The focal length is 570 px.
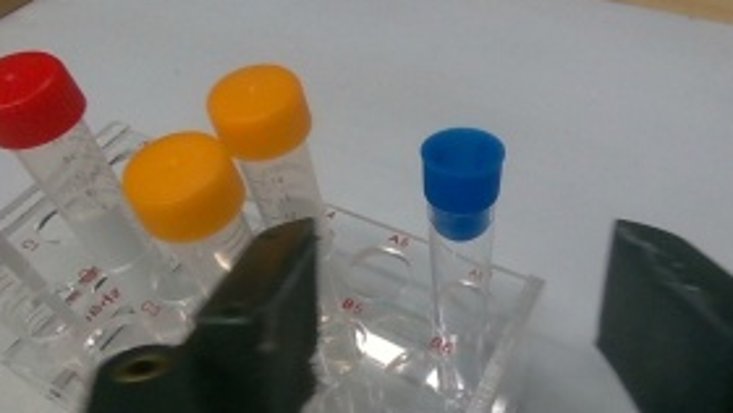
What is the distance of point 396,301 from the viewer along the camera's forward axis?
0.144 m

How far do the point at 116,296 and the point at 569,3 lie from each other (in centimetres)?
32.3

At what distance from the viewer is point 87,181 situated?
141 mm

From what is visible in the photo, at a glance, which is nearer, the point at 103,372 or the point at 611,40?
the point at 103,372

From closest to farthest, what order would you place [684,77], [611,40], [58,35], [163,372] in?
[163,372]
[684,77]
[611,40]
[58,35]

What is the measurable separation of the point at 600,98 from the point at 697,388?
0.254 meters

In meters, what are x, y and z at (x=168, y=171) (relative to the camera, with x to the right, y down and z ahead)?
(-0.037, -0.006, 0.110)

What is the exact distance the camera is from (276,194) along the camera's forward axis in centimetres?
13.3

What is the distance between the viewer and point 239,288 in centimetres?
7.7

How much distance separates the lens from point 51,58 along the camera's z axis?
128 millimetres

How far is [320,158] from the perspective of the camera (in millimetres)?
286

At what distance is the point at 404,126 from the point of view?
296 millimetres

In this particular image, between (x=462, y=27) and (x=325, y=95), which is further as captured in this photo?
(x=462, y=27)

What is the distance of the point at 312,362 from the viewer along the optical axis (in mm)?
90

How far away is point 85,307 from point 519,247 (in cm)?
16.1

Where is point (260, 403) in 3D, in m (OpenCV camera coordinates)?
(-0.013, 0.025, 0.072)
